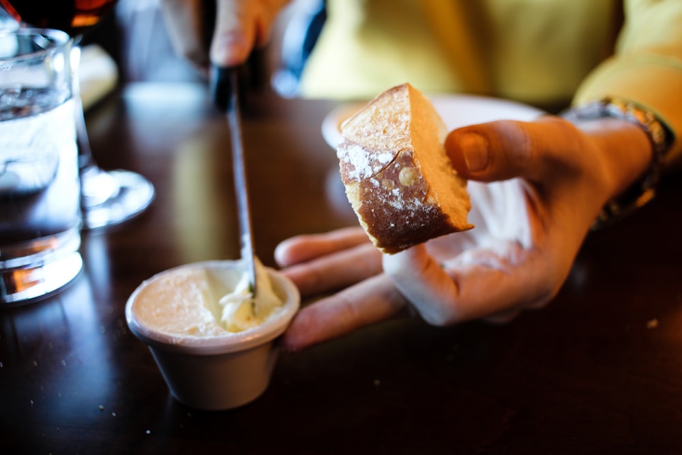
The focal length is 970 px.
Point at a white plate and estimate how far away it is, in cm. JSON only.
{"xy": [447, 111], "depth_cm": 61.3}
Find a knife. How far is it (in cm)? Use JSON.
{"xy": [234, 123], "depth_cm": 45.9}
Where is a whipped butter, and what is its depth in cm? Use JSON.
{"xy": [204, 301], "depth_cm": 39.6}
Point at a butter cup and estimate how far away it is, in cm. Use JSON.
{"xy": [219, 353], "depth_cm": 36.5}
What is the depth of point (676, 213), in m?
0.53
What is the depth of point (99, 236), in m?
0.50
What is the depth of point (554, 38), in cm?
70.5
